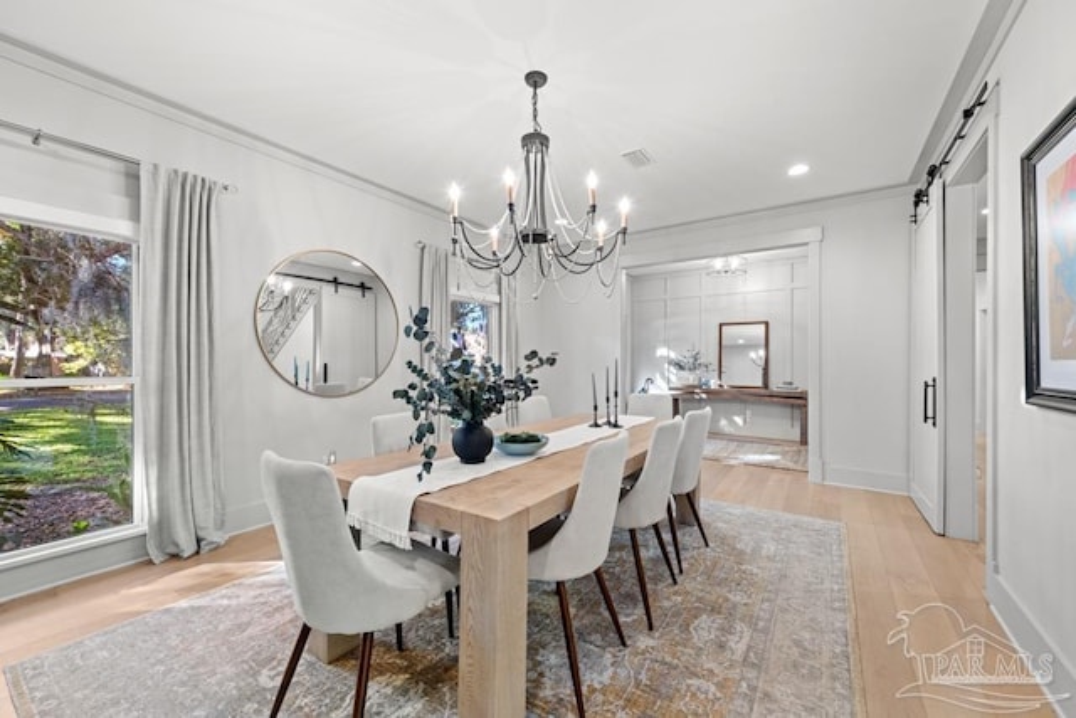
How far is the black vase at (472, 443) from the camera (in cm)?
202.1
